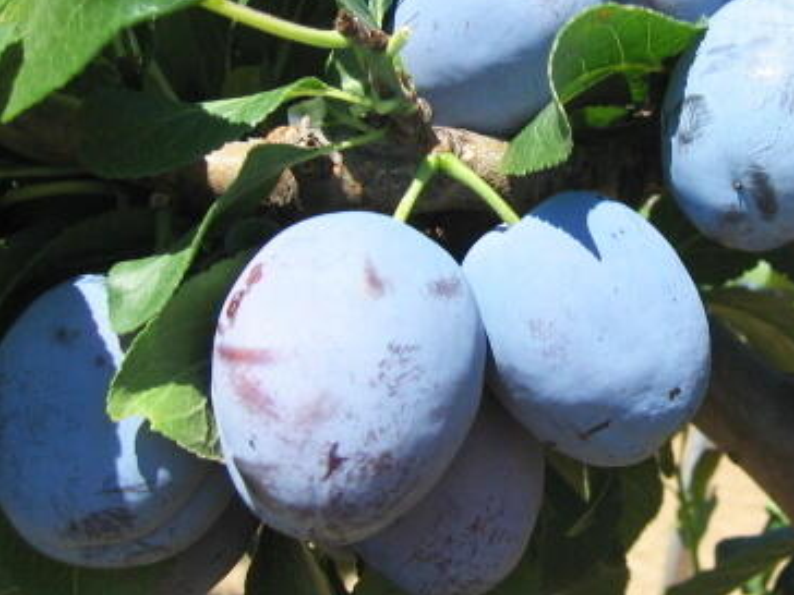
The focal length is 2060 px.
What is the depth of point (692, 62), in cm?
36.3
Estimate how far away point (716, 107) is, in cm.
35.5
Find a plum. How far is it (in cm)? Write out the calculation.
Pixel: (343, 373)
Opposite edges: (308, 539), (378, 216)
Span in the image = sqrt((378 - 308)^2 + (539 - 216)^2) = 330 px
Actual span: about 5.3 cm
Depth = focal length * actual span / span in the image = 2060 * 5.3 / 330 = 33.1 cm
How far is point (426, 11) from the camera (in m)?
0.366
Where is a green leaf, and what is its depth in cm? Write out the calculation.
Pixel: (169, 127)
Opposite edges: (79, 144), (328, 88)
Span in the image = sqrt((328 - 79)^2 + (144 - 88)^2) = 255 px
Actual span: about 4.4 cm
Depth = focal length * actual span / span in the image = 2060 * 4.4 / 255 = 35.5 cm
